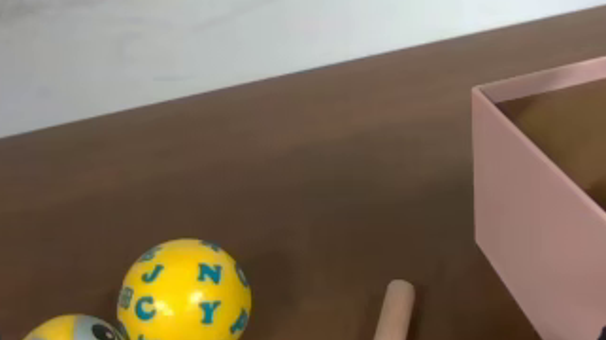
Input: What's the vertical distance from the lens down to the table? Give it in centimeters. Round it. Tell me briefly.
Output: It's 25 cm up.
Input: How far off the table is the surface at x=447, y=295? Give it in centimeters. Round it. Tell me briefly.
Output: It's 0 cm up.
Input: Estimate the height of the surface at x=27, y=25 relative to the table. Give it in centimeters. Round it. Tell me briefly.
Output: Its height is 10 cm.
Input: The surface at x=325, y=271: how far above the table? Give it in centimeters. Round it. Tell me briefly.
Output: Its height is 0 cm.
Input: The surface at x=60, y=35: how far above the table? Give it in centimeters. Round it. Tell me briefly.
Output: Its height is 9 cm.
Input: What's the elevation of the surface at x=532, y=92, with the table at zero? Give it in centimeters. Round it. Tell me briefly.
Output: Its height is 10 cm.
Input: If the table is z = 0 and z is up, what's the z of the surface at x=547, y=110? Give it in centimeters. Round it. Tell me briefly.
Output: It's 8 cm up.
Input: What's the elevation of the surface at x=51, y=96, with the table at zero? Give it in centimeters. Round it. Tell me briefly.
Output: Its height is 3 cm.
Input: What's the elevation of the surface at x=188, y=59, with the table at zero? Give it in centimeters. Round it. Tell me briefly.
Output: Its height is 4 cm.
